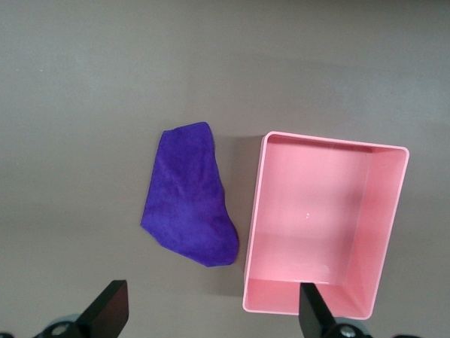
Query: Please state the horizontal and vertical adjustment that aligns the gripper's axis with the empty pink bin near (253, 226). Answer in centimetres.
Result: 4.4 cm right, then 5.7 cm down
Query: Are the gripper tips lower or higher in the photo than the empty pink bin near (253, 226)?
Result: lower
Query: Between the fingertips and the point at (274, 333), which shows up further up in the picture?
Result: the fingertips
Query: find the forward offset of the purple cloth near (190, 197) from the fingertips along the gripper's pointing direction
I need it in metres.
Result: 0.403 m
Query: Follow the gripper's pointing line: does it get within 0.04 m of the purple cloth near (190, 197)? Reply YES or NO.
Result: NO
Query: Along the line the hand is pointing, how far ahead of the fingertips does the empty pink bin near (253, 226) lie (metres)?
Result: 0.334 m
